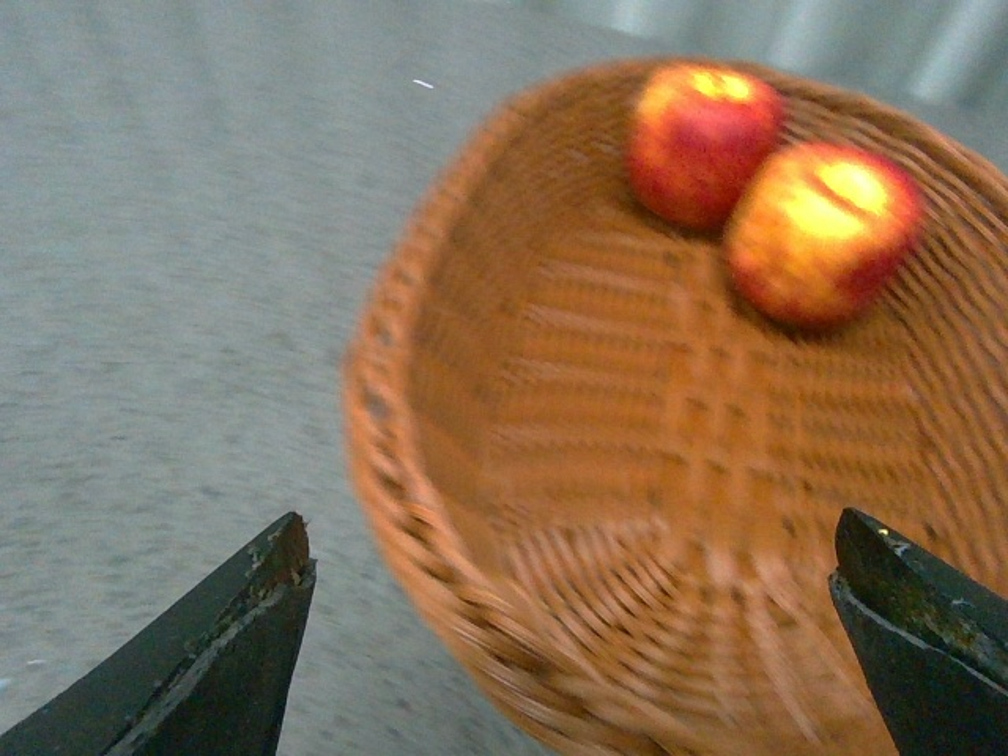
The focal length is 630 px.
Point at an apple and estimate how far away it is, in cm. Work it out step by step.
Pixel: (704, 122)
Opposite edges: (630, 122), (759, 165)
Apparent size = √((759 - 630)² + (165 - 122)²) = 136 px
Physical size ≈ 6.3 cm
Depth = focal length × physical size / apparent size = 630 × 6.3 / 136 = 29.2 cm
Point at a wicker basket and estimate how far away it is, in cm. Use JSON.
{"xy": [607, 468], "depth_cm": 23.5}
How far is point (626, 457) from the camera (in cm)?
23.9
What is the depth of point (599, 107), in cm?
31.7
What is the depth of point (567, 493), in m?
0.227
